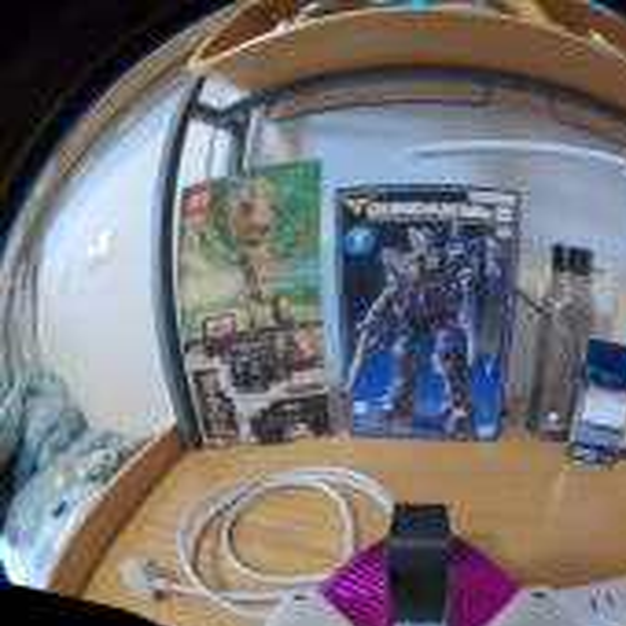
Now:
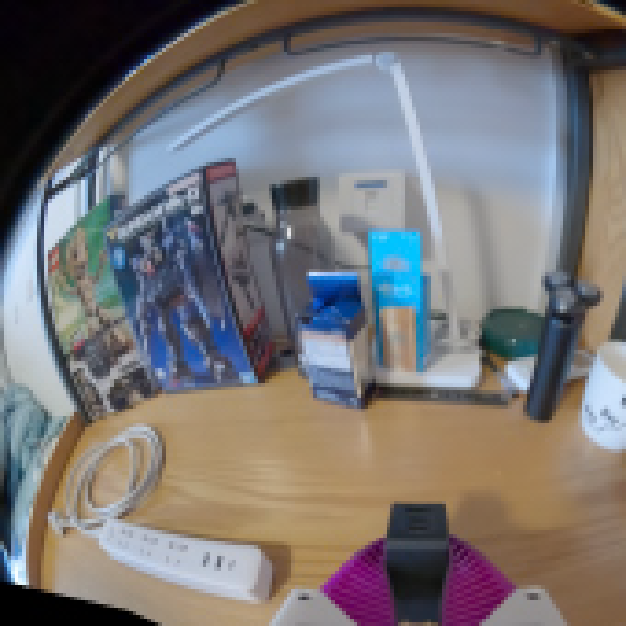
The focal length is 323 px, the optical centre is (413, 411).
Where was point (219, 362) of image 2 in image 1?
[461, 409]
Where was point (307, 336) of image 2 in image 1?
[594, 394]
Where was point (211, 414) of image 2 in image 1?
[450, 464]
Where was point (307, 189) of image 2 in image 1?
[586, 259]
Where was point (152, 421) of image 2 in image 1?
[352, 465]
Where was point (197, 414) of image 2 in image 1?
[426, 463]
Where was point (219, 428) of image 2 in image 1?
[474, 480]
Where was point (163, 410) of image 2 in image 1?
[360, 454]
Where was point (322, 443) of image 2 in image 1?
[600, 493]
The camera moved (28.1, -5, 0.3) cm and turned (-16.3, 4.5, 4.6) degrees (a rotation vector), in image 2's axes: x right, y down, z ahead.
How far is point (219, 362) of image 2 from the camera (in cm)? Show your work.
In image 1: (461, 409)
Lens distortion: too large to triangulate
Depth by eye ~ 37.0 cm
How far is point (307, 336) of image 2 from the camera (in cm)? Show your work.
In image 1: (594, 394)
Lens distortion: too large to triangulate
Depth by eye ~ 31.2 cm
